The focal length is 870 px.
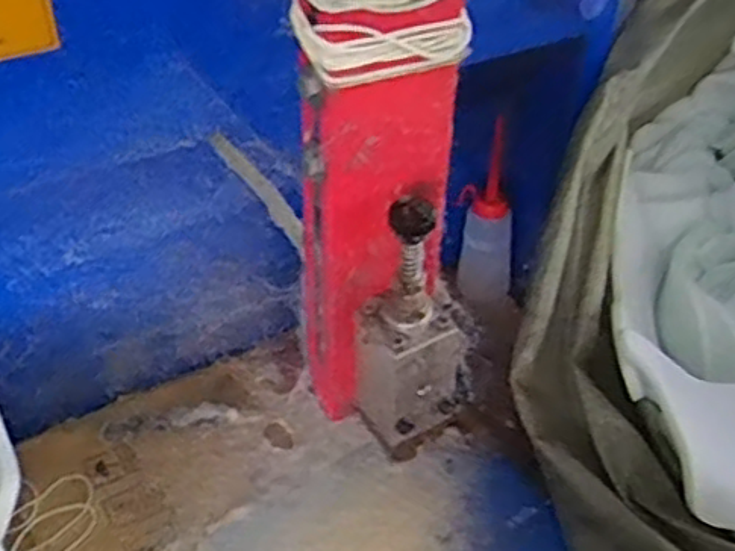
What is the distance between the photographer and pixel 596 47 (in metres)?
0.641

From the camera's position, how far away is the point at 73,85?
46.4cm

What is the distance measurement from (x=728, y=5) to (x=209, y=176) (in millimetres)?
494

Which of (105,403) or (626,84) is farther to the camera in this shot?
(105,403)

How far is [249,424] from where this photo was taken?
2.425ft

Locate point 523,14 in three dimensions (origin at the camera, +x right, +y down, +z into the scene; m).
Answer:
(0.111, -0.186, 0.620)

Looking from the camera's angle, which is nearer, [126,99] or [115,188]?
[126,99]

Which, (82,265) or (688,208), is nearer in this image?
(82,265)

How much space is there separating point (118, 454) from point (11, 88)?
355 millimetres

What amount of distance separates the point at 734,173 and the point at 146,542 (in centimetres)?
64.4

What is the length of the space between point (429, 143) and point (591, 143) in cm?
36.2

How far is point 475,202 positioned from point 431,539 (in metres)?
0.307

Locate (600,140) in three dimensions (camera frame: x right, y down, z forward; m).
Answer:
(0.185, -0.108, 0.690)

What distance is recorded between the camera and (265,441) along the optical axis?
0.727 metres

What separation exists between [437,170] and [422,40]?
0.211 feet

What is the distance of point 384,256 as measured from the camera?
37.9 centimetres

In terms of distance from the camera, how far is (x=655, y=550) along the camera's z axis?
602mm

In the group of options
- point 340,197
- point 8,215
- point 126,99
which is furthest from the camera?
point 8,215

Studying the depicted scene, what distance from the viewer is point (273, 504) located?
0.676 metres

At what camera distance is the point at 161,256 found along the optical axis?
69.8cm

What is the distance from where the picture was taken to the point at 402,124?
0.340 metres

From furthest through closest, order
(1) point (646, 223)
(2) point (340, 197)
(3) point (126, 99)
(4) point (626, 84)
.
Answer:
(1) point (646, 223)
(4) point (626, 84)
(3) point (126, 99)
(2) point (340, 197)

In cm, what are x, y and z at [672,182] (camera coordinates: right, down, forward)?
(29.7, -9.1, 84.5)
